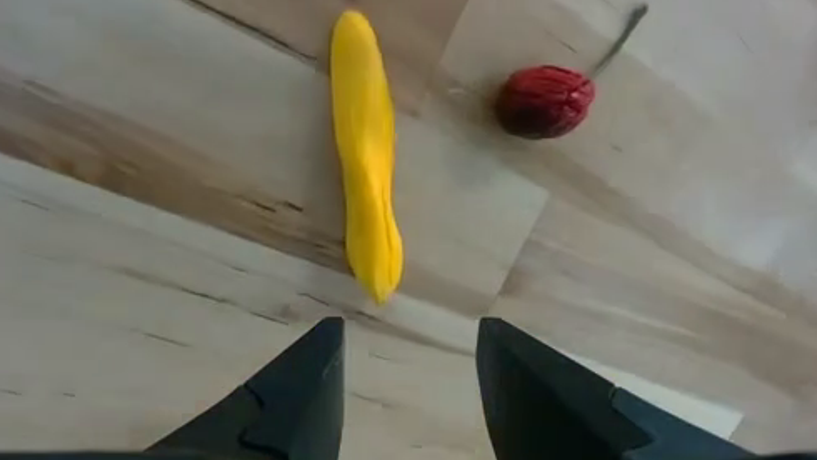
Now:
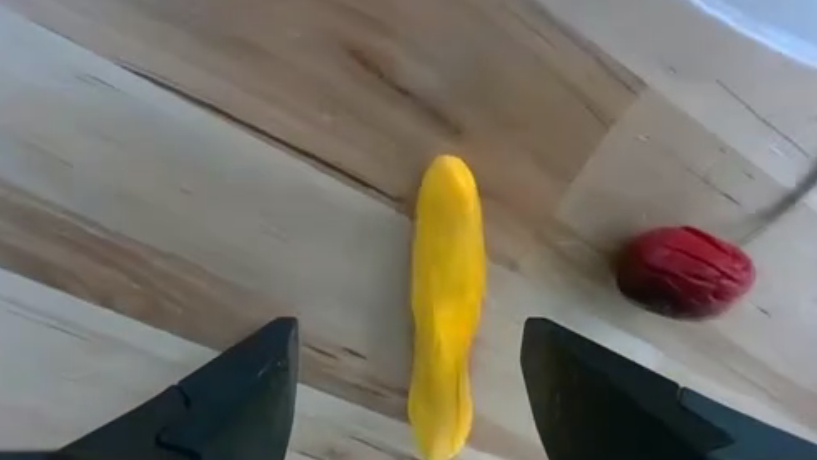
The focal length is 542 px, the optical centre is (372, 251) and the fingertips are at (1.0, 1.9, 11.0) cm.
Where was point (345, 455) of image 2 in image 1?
[297, 314]
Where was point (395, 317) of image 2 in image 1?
[324, 168]
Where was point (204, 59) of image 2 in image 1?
out of view
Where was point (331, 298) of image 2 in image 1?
[267, 154]
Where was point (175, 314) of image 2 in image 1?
[130, 176]
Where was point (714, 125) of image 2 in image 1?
out of view
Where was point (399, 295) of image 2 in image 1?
[324, 147]
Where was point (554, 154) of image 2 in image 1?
[432, 15]
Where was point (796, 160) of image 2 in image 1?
[610, 15]
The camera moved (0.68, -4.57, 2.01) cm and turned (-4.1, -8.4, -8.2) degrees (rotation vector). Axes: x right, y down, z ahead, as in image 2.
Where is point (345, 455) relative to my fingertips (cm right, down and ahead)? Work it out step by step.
Match in image 1: (297, 314)
Lens distortion: small
Without the rotation = (297, 314) rotated by (4.1, 8.4, 8.2) degrees = (372, 269)
Disparity in y = 269 − 455 = -186 px
Pixels from centre = 269 − 251 = 18 px
Depth = (focal length × move down − pixels from centre × move ahead) ÷ disparity = (542 × (-4.57) − 18 × 2.01) ÷ (-186) = (-2476.94 − 36.18) ÷ (-186) = -2513.12 ÷ (-186) = 13.5 cm
Right of the camera = (x − centre x) × depth ÷ focal length = (345 − 372) × 13.5 ÷ 542 = -0.7 cm
Down from the camera = (y − centre y) × depth ÷ focal length = (455 − 251) × 13.5 ÷ 542 = 5.1 cm
Offset = (right, down, depth) − fingertips = (-0.7, 5.1, 13.5) − (1.0, 1.9, 11.0) = (-1.7, 3.2, 2.5) cm
Would the fingertips close on that exact spot? no
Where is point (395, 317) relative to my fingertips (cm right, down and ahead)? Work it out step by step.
Match in image 1: (324, 168)
Lens distortion: small
Without the rotation = (324, 168) rotated by (4.1, 8.4, 8.2) degrees = (419, 128)
Disparity in y = 128 − 317 = -189 px
Pixels from centre = 128 − 251 = -123 px
Depth = (focal length × move down − pixels from centre × move ahead) ÷ disparity = (542 × (-4.57) − (-123) × 2.01) ÷ (-189) = (-2476.94 − (-247.23)) ÷ (-189) = -2229.71 ÷ (-189) = 11.8 cm
Right of the camera = (x − centre x) × depth ÷ focal length = (395 − 372) × 11.8 ÷ 542 = 0.5 cm
Down from the camera = (y − centre y) × depth ÷ focal length = (317 − 251) × 11.8 ÷ 542 = 1.4 cm
Offset = (right, down, depth) − fingertips = (0.5, 1.4, 11.8) − (1.0, 1.9, 11.0) = (-0.5, -0.5, 0.8) cm
Would the fingertips close on that exact spot? maybe
